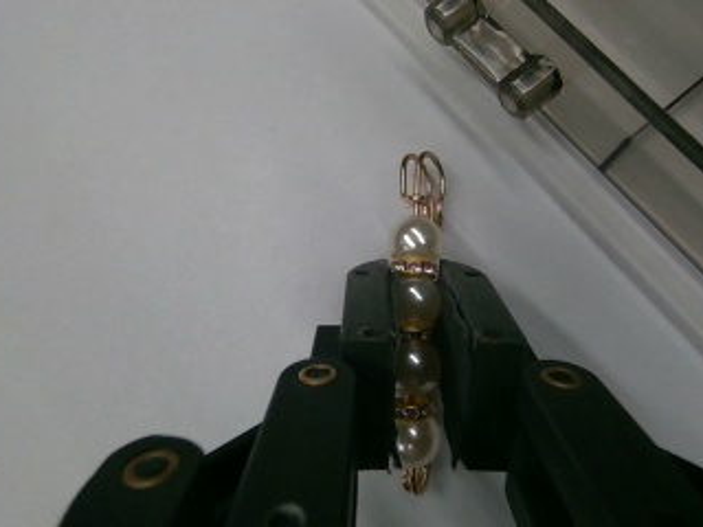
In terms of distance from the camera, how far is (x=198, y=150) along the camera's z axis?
0.13m

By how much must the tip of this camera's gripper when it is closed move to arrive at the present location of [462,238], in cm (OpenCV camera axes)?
(1.5, -1.3, 0.2)

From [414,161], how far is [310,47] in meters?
0.04

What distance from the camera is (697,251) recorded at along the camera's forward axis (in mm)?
107

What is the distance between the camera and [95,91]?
0.451ft

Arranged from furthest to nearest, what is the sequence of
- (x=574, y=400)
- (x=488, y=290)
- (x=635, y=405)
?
(x=635, y=405) > (x=488, y=290) > (x=574, y=400)

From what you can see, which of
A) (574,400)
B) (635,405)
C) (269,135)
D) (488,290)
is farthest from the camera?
(269,135)

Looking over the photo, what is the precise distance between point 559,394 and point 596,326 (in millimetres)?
53

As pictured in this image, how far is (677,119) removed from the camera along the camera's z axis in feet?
0.37

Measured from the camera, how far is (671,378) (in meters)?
0.10

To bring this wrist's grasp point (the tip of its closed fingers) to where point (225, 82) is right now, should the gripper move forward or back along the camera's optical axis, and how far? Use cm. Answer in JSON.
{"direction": "forward", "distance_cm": 2.0}

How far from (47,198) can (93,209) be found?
15mm

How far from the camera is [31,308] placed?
0.417ft

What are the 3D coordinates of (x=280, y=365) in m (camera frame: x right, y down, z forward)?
(-0.017, 0.024, 0.115)

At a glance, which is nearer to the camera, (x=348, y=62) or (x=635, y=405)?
(x=635, y=405)

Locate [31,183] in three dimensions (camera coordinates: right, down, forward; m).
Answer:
(-0.089, -0.022, 0.135)

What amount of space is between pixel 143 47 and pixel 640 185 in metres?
0.14

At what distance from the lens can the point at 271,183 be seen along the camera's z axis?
0.12m

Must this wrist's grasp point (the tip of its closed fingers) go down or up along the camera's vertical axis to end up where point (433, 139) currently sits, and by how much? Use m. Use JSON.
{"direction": "up", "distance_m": 0.038}

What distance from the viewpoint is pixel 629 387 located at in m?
0.10

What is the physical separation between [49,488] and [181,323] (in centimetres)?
5.0

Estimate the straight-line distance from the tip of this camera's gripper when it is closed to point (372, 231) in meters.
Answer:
0.02

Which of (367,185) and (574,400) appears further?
(367,185)

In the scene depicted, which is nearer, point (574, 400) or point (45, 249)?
point (574, 400)

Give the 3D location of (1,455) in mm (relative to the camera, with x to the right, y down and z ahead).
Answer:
(-87, 48, 120)

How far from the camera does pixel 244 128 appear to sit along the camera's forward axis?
0.13 m

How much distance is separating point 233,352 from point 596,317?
0.280 feet
